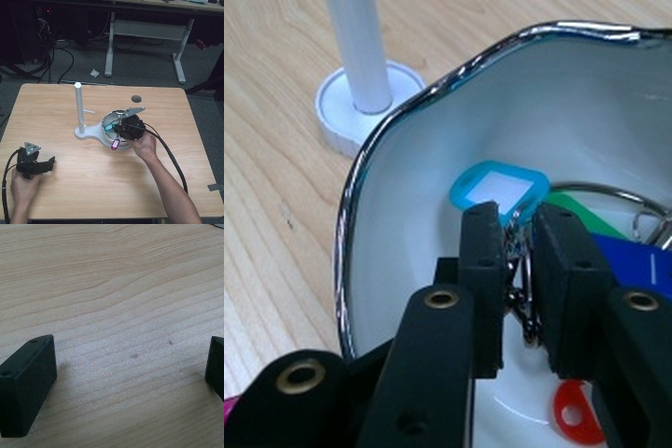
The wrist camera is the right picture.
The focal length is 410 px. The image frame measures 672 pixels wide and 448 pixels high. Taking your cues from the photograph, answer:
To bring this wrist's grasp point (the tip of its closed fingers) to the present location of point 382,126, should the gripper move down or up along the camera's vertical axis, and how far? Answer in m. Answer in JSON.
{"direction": "up", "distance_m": 0.032}

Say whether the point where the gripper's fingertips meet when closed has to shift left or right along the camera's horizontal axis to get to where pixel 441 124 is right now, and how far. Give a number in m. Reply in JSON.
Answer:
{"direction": "left", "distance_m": 0.020}

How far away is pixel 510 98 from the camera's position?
0.129 meters

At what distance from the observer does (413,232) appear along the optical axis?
13.7 cm

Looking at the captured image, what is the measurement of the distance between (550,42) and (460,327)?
0.080m

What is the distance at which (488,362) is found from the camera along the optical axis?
0.269 ft

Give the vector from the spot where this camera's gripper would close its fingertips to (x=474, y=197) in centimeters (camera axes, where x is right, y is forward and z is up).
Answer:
(-0.9, 2.6, 1.6)

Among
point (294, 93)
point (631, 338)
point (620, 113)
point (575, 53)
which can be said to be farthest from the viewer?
point (294, 93)

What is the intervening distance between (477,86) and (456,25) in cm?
17.2

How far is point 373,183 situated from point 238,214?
121mm

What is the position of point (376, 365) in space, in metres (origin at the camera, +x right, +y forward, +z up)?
(-0.012, 0.069, -0.024)

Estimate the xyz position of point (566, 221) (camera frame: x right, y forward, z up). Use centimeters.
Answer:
(2.8, 9.4, 0.1)

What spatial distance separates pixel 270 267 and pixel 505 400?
0.385ft

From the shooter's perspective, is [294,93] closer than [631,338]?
No

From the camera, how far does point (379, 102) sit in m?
0.207

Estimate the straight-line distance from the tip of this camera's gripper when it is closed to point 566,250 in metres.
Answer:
0.032

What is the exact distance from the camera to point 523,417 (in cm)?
15.5

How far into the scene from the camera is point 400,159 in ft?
0.388

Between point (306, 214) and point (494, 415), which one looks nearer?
point (494, 415)

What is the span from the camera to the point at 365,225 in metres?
0.112

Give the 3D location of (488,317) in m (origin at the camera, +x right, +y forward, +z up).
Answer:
(0.008, 0.080, -0.019)

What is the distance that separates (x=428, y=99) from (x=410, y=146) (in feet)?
0.047

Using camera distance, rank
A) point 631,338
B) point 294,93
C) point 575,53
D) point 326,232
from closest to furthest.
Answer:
point 631,338 → point 575,53 → point 326,232 → point 294,93

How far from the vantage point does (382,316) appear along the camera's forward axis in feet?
0.388

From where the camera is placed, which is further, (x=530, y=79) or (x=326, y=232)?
(x=326, y=232)

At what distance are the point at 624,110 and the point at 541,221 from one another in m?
0.059

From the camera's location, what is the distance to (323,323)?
17.6cm
